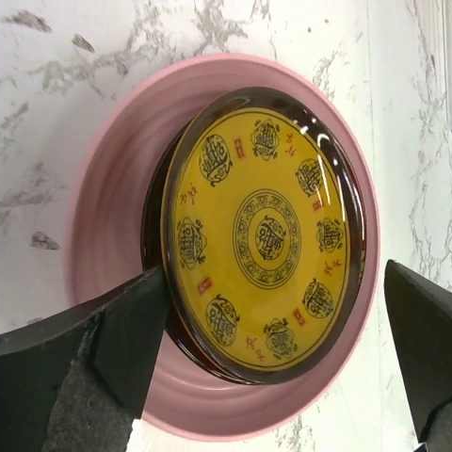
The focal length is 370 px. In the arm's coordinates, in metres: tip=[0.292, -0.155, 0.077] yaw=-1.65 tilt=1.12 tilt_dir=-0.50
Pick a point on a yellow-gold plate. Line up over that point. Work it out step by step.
Yellow-gold plate: pixel (263, 228)
Going straight down, the gripper lands at: (224, 271)
Gap right in the picture: about 0.028 m
Gap up in the picture: about 0.022 m
Picture right, in the arm's axes = (cos(yaw), sin(yaw)) = (cos(-1.65), sin(-1.65)) = (-0.079, -0.997)
Picture up, in the arm's axes = (-sin(yaw), cos(yaw)) = (0.997, -0.079)
Move = gap right * picture right + gap up * picture up = 0.028 * (-0.079, -0.997) + 0.022 * (0.997, -0.079) = (0.020, -0.030) m
Target = tip + move = (0.292, -0.155) + (0.020, -0.030) = (0.312, -0.185) m
Distance to move = sqrt(0.020^2 + (-0.030)^2) = 0.036 m
Lined up before the move (within 0.02 m)? 0.036 >= 0.02, so no
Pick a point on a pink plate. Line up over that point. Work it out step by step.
Pink plate: pixel (194, 405)
Going straight down, the gripper lands at: (224, 271)
Gap right in the picture: about -0.011 m
Gap up in the picture: about -0.063 m
Picture right, in the arm's axes = (cos(yaw), sin(yaw)) = (cos(-1.65), sin(-1.65)) = (-0.079, -0.997)
Picture up, in the arm's axes = (-sin(yaw), cos(yaw)) = (0.997, -0.079)
Move = gap right * picture right + gap up * picture up = -0.011 * (-0.079, -0.997) + (-0.063) * (0.997, -0.079) = (-0.062, 0.016) m
Target = tip + move = (0.292, -0.155) + (-0.062, 0.016) = (0.230, -0.139) m
Distance to move = sqrt((-0.062)^2 + 0.016^2) = 0.064 m
Lined up before the move (within 0.02 m)? 0.064 >= 0.02, so no
